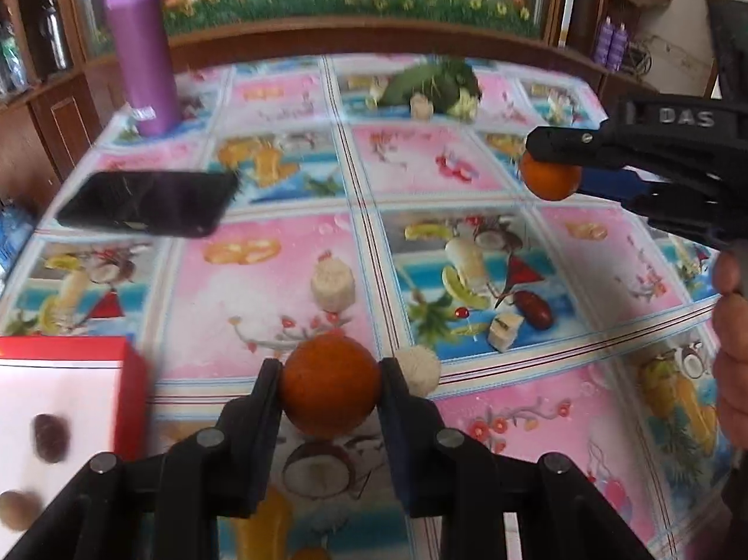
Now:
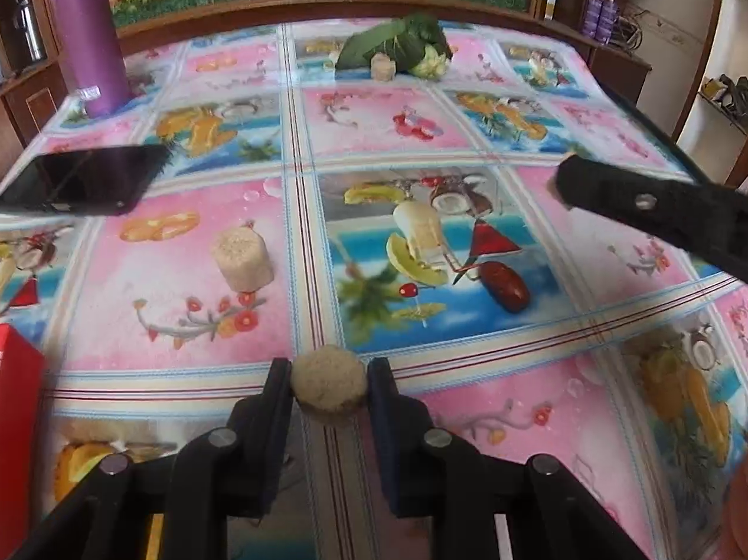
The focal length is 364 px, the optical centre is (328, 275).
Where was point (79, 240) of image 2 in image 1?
[160, 259]
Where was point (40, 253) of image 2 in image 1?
[116, 268]
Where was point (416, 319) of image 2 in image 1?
[469, 335]
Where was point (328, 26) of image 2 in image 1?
[366, 60]
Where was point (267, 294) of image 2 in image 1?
[351, 314]
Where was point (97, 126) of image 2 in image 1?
[152, 146]
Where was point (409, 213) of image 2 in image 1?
[457, 249]
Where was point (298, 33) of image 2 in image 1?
[339, 66]
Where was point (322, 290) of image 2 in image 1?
[394, 311]
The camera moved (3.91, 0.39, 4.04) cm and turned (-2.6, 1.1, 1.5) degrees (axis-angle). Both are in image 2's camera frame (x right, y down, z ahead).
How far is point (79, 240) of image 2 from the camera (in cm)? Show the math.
Same point in image 1: (160, 259)
Lens distortion: too large to triangulate
Estimated depth ≈ 20.2 cm
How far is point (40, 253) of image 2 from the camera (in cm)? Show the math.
Same point in image 1: (116, 268)
Lens distortion: too large to triangulate
Estimated depth ≈ 19.7 cm
